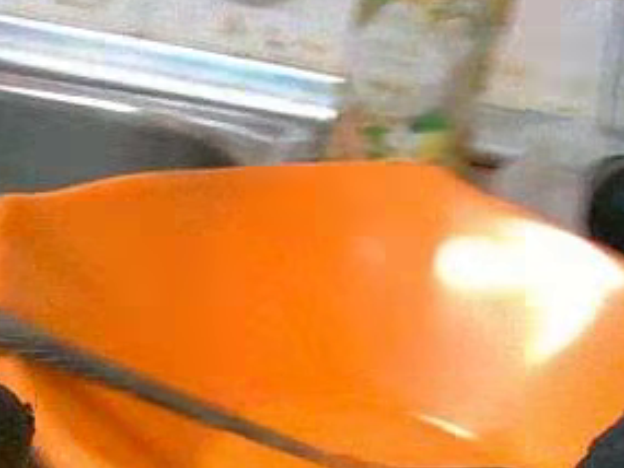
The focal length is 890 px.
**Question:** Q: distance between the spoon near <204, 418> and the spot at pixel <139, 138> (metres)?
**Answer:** 0.369 m

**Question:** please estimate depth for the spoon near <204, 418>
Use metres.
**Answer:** 0.198 m

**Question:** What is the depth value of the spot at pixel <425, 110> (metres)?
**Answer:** 0.483 m

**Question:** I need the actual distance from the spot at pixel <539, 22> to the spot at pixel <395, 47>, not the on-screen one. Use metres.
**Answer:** 0.152 m

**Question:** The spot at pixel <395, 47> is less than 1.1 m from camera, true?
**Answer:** yes

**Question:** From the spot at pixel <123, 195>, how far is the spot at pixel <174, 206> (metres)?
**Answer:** 0.017 m

